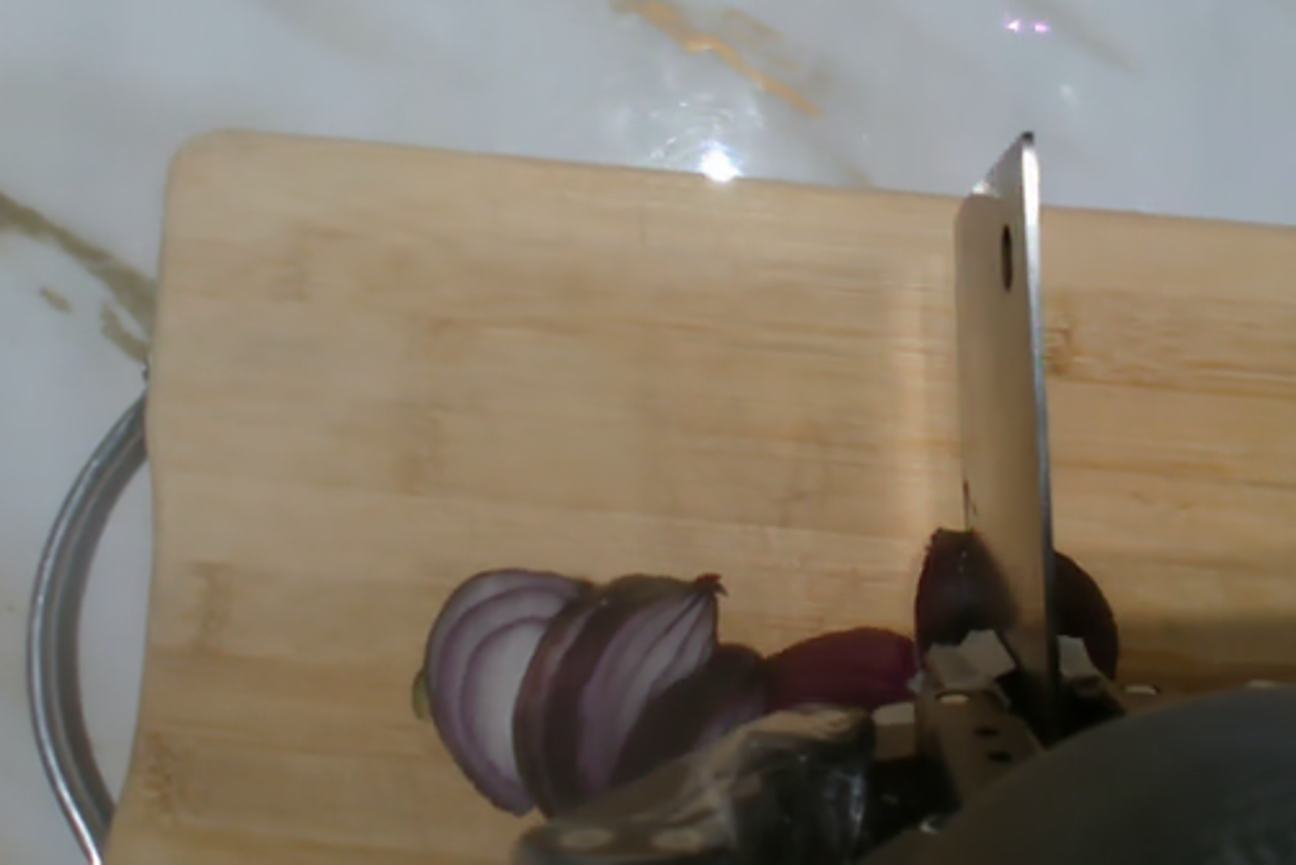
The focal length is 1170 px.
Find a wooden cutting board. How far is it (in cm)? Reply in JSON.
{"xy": [577, 370], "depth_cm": 26.4}
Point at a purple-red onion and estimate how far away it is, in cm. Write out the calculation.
Pixel: (496, 610)
Opposite edges: (467, 773), (516, 573)
Size in pixels = sqrt((516 - 467)^2 + (773 - 573)^2) = 206 px
Physical size ≈ 4.3 cm
Distance from the camera = focal length * physical size / size in pixels = 1170 * 4.3 / 206 = 24.4 cm
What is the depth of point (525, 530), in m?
0.26
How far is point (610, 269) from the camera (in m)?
0.26
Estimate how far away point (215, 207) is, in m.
0.26
